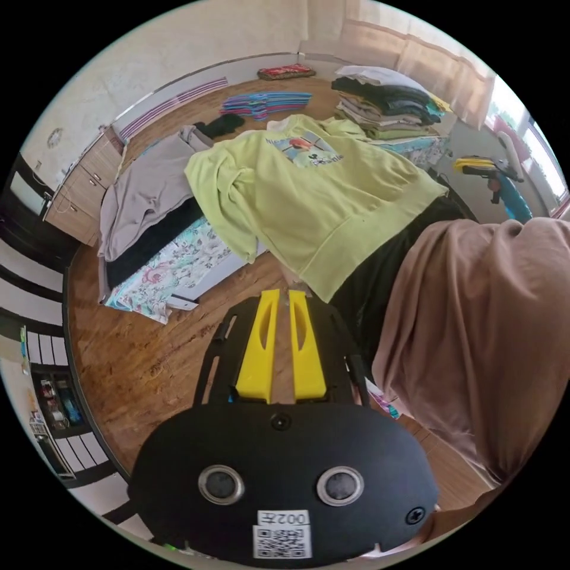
The depth of the spot at pixel (205, 332) is 96.5 cm.
The camera is separated from the spot at pixel (275, 198) by 36.2 cm.
The picture puts the spot at pixel (401, 181) at a depth of 31.0 cm.
In the real scene, the spot at pixel (408, 279) and the spot at pixel (230, 371) are separated by 25.9 cm, point to point.
